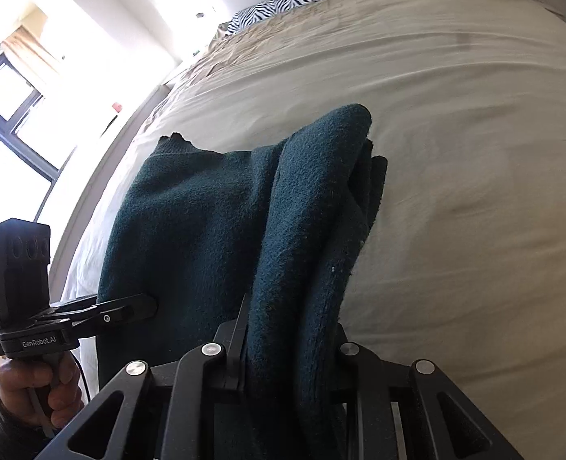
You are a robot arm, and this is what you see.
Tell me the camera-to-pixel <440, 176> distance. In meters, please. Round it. About 0.20 m
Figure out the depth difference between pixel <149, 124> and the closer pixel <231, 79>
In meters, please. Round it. About 0.19 m
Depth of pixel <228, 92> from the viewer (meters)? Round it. About 0.54 m
